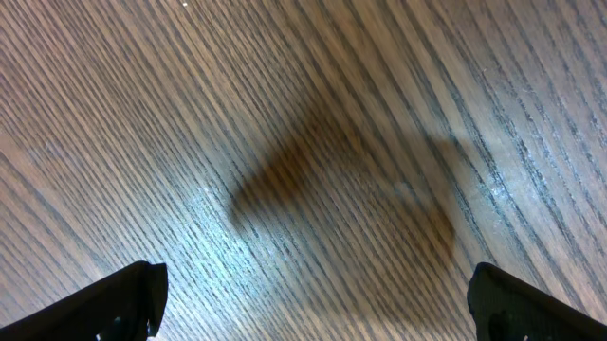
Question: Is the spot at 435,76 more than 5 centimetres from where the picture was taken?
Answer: yep

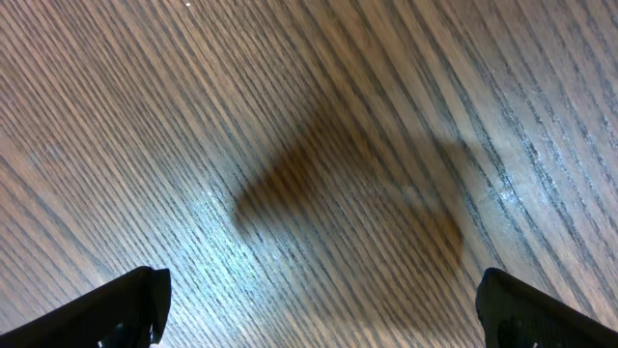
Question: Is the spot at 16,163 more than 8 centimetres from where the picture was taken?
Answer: yep

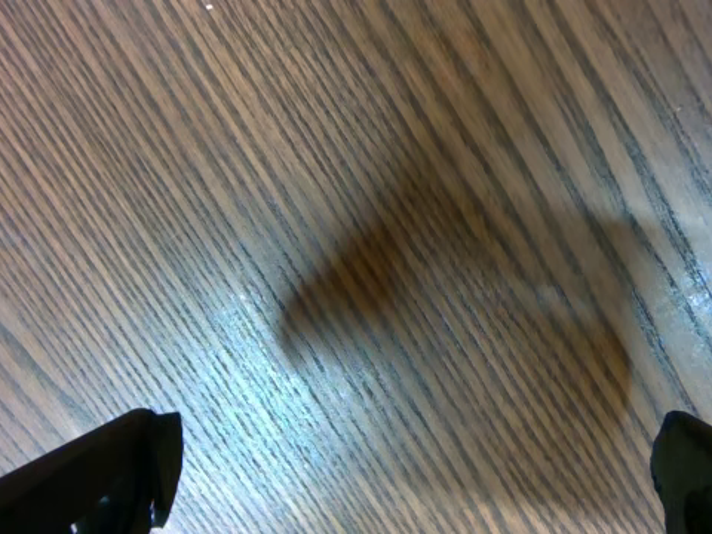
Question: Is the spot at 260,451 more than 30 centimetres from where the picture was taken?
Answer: nope

